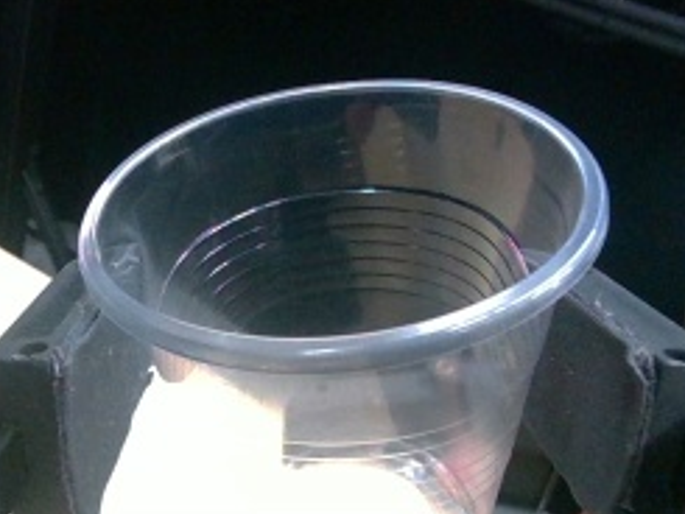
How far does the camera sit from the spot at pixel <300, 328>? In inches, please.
About 5.9 in

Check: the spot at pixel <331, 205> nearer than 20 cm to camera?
Yes

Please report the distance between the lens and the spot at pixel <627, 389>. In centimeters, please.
About 8.0 cm

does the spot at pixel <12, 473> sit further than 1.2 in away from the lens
Yes

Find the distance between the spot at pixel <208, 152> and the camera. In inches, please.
About 4.6 in

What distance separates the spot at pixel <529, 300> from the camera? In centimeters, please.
About 7.0 cm

